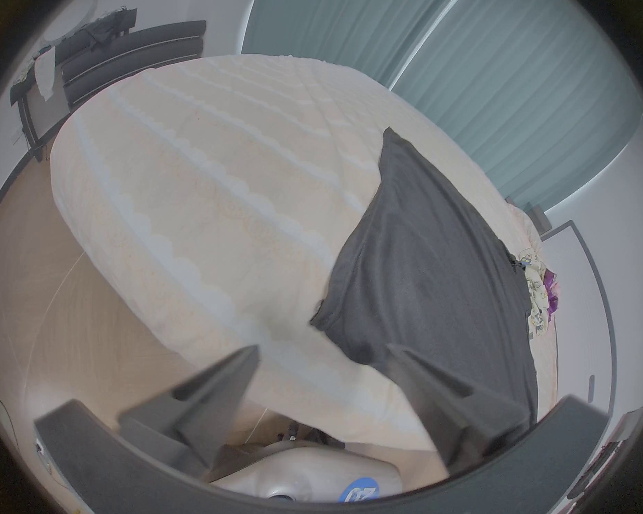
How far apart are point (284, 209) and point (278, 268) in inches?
2.10

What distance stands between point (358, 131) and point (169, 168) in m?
0.291

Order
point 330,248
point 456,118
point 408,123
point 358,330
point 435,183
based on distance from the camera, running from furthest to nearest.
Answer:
point 456,118, point 408,123, point 435,183, point 330,248, point 358,330

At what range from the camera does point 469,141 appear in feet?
3.359

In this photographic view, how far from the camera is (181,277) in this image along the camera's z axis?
9.8 cm

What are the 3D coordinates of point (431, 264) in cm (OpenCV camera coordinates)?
(12.5, 0.8, 18.5)

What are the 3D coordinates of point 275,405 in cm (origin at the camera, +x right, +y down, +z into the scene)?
(-3.3, 10.6, 10.3)

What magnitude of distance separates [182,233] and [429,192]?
0.331 m

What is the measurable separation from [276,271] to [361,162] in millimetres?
194

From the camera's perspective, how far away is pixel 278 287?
118mm

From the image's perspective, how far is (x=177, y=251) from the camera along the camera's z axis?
0.333ft

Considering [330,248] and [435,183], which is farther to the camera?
[435,183]

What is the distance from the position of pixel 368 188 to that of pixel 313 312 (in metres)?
0.160

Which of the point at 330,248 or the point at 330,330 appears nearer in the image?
the point at 330,330

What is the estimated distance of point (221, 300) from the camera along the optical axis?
10.2cm

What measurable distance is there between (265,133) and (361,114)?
0.282 m

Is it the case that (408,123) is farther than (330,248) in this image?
Yes

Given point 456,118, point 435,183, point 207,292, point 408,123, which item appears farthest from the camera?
point 456,118

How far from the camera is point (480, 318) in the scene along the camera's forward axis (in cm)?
19.2

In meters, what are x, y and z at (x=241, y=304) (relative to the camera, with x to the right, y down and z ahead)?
(-0.051, 0.030, 0.105)

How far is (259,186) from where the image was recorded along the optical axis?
0.147 meters

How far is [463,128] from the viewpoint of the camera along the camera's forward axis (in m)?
0.980

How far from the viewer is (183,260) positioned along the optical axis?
3.98 inches
